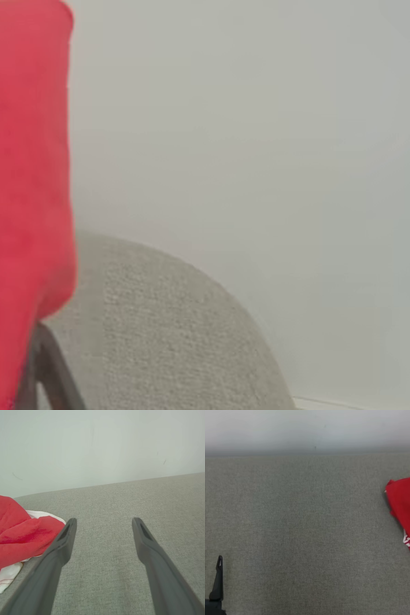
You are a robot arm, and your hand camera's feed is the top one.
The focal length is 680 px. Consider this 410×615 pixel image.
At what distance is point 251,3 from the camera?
0.432 metres

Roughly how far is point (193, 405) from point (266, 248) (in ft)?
0.846

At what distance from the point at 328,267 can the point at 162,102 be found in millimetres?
209

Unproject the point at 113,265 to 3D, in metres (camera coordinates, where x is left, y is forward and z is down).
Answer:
(0.047, 0.363, 0.031)

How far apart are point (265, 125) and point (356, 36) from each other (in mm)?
72

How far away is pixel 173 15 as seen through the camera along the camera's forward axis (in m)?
0.425

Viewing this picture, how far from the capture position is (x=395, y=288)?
0.607 metres

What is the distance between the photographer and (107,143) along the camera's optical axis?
1.522 ft

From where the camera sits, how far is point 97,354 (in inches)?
11.74

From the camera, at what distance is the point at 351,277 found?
1.933 feet

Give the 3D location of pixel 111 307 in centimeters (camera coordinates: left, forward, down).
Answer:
(4.4, 33.1, 4.9)

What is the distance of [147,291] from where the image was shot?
0.359 meters

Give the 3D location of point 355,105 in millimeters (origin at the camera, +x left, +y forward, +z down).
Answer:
(-92, 490, -61)

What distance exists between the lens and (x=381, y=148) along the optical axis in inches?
20.28

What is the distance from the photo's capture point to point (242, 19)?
0.436 metres

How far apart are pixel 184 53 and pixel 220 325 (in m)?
0.172

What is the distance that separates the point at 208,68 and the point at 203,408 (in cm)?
22.5
